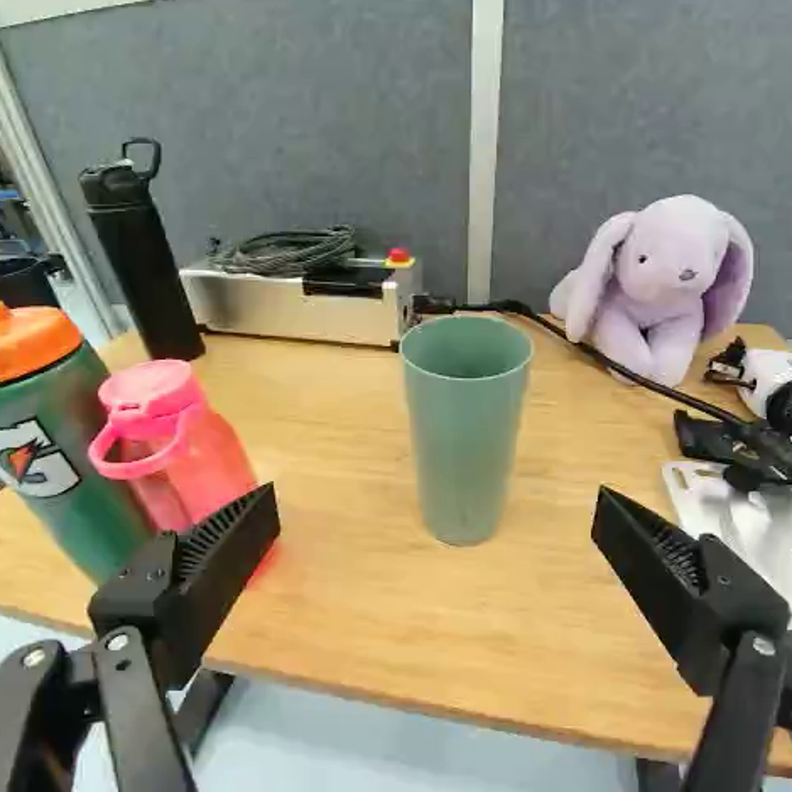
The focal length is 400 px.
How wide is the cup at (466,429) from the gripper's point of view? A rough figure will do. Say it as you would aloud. Seven centimetres
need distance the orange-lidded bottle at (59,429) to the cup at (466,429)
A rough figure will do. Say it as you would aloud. Twenty-two centimetres
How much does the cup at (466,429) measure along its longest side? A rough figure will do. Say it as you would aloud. Seventeen centimetres
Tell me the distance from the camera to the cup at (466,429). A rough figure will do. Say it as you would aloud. Twenty-four centimetres
